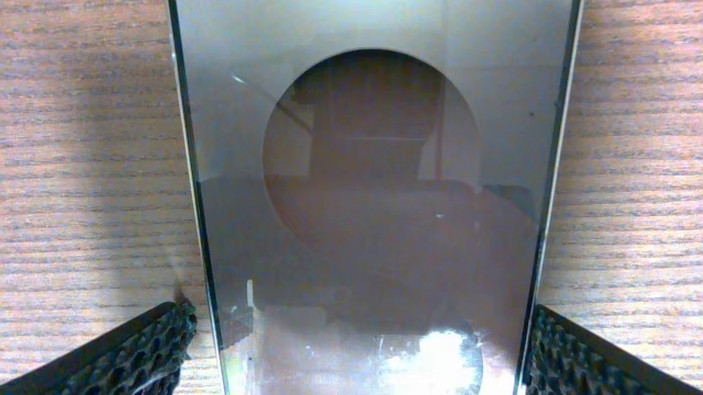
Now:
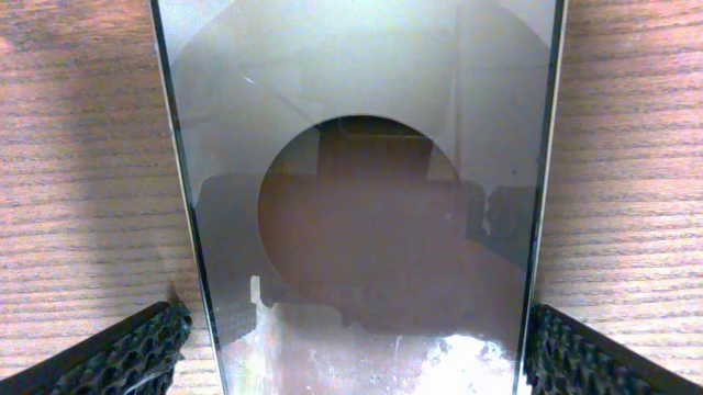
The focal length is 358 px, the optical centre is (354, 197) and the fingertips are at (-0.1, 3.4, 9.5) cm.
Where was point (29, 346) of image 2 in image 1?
[41, 344]
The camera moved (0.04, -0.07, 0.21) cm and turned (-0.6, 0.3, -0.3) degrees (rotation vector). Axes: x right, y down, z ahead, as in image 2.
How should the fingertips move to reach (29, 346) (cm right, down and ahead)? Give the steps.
In image 1: (41, 344)
Lens distortion: small
With the camera's turn undone = (41, 344) rotated by (0.6, -0.3, 0.3) degrees = (38, 339)
Parallax in x = 38 - 29 = 9 px, too small to triangulate
Estimated depth ≈ 10.0 cm
Right of the camera = (x - centre x) × depth / focal length = (29 - 354) × 10.0 / 358 = -9.1 cm
Down from the camera = (y - centre y) × depth / focal length = (346 - 197) × 10.0 / 358 = 4.2 cm
From the fingertips = (right, down, depth) - fingertips = (-9.1, 4.2, 10.0) - (-0.1, 3.4, 9.5) = (-9.0, 0.8, 0.5) cm
If I closed now, would that point be between the fingertips? no
